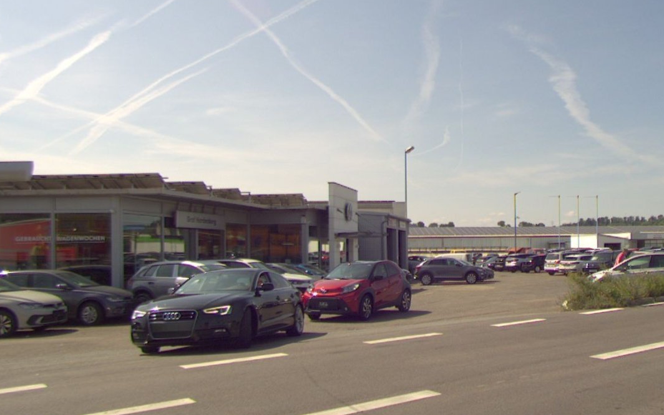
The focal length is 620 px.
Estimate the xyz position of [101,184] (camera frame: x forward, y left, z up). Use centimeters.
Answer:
(2270, 772, 71)

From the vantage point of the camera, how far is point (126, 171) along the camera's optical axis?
72.2 ft

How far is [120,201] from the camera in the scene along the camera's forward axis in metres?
20.2

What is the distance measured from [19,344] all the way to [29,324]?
68.9 inches

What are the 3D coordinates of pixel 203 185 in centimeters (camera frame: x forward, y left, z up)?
(2510, 485, 78)

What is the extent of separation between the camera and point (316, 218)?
29.6 meters

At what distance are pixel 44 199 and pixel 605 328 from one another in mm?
16734

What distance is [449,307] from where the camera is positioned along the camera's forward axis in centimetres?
1857

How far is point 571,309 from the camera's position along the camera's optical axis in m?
14.4

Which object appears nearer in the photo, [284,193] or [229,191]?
[229,191]

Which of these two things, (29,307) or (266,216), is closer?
(29,307)

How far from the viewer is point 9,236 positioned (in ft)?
69.5

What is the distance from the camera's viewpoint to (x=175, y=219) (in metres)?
22.8

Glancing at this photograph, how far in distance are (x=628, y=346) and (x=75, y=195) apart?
16867mm

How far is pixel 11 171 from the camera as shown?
20.6 meters

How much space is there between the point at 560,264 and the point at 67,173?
105ft

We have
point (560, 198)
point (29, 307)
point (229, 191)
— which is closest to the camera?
point (29, 307)

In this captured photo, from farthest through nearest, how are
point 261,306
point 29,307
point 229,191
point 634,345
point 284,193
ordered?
point 284,193 → point 229,191 → point 29,307 → point 261,306 → point 634,345

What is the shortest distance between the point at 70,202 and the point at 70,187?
3304 mm

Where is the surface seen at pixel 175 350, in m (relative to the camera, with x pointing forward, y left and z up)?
(10.41, 2.48, -2.23)

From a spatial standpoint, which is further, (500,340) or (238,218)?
(238,218)

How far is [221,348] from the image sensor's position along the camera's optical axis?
10041mm

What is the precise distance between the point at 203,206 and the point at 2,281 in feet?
30.1
